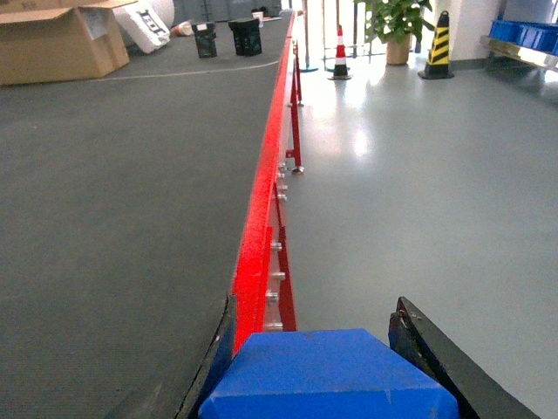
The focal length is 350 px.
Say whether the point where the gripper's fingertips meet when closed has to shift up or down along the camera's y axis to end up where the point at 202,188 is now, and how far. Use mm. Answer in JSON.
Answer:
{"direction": "up", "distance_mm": 76}

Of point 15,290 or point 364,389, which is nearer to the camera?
point 364,389

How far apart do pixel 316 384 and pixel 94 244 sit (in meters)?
0.506

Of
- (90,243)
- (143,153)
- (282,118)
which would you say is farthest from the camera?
(282,118)

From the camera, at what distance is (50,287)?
0.425 meters

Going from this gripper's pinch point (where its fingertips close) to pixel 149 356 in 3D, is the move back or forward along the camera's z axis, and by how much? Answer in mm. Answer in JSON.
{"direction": "forward", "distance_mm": 232}

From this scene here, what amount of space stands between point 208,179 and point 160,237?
0.570 feet

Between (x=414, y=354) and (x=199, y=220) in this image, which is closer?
(x=414, y=354)

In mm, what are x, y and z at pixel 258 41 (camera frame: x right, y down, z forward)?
(-117, -758, 1492)

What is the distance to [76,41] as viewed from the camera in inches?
52.30

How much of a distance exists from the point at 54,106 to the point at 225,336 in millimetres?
1307

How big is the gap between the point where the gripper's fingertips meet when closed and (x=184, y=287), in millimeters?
336

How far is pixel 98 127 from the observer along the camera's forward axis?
3.001 ft

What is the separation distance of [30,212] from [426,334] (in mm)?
684

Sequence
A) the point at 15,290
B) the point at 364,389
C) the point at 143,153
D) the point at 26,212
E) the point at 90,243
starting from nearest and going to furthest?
the point at 364,389 → the point at 15,290 → the point at 90,243 → the point at 26,212 → the point at 143,153

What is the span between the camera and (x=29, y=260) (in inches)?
18.68

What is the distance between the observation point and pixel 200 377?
0.069 meters

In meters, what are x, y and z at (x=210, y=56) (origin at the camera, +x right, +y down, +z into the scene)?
(-0.336, -0.727, 1.562)

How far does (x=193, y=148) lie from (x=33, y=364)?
509 mm

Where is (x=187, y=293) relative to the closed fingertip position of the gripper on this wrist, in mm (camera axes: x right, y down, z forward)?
(-121, 62, 297)

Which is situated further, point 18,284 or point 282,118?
point 282,118

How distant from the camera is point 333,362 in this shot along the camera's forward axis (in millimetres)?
77

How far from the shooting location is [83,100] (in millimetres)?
1140

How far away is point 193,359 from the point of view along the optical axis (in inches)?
2.66

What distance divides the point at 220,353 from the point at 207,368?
0.014 meters

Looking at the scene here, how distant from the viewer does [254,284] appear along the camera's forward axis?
1.314 feet

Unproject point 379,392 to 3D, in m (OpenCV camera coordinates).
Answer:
(0.017, 0.031, 0.063)
